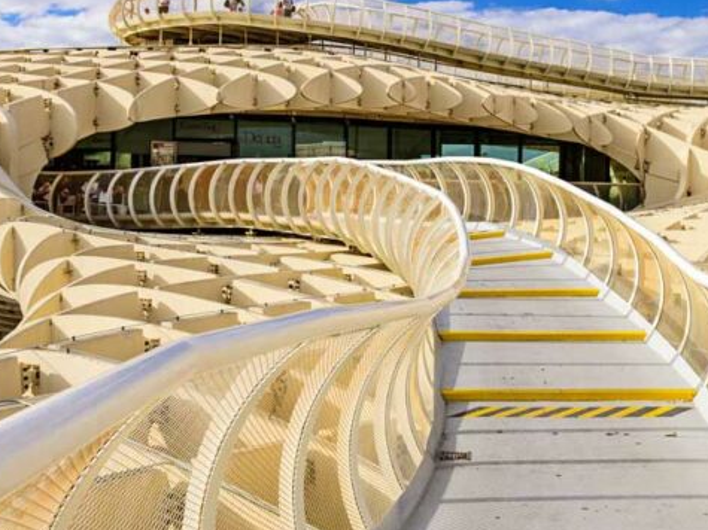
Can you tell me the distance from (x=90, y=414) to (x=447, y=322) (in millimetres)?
7194

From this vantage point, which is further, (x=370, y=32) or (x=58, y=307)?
(x=370, y=32)

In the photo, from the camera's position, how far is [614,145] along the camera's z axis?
30.3m

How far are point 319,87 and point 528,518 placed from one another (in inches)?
980

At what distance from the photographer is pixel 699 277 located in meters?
6.08

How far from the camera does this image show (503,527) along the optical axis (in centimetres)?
468

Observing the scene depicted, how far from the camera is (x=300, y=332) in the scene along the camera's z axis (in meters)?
3.57

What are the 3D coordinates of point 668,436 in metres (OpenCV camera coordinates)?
(2.15, 1.17, 6.12)

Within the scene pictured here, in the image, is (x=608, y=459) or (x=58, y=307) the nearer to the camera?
(x=608, y=459)

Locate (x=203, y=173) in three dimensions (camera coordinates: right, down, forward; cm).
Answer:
(-394, -245, 2416)

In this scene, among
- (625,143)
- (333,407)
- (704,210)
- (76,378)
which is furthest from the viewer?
(625,143)

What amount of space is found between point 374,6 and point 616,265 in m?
25.0

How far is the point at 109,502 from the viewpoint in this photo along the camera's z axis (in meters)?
2.65

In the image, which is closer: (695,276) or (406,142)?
(695,276)

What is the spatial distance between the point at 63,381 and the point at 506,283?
201 inches

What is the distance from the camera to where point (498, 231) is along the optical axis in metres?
15.2

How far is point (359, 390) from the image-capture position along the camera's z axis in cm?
429

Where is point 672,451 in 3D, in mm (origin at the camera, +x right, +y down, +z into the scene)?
(2071, 1208, 5823)

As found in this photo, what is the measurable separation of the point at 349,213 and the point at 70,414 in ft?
52.6

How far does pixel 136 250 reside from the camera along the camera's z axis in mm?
16808

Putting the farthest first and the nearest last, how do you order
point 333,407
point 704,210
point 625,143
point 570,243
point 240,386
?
point 625,143
point 704,210
point 570,243
point 333,407
point 240,386

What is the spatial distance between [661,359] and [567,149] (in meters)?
26.9

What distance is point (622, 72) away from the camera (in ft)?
117
